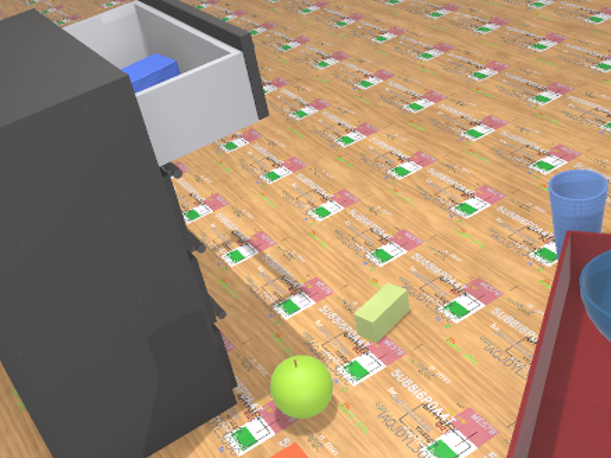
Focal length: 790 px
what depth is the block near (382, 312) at approx. 961 mm
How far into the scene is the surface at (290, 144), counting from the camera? approx. 1416 mm
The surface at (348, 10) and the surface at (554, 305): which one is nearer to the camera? the surface at (554, 305)
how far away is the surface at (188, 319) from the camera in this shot approx. 836 mm
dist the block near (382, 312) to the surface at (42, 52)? approx. 485 mm
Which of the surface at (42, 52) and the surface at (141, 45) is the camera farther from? the surface at (141, 45)
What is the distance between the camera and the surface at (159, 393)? approx. 856 mm
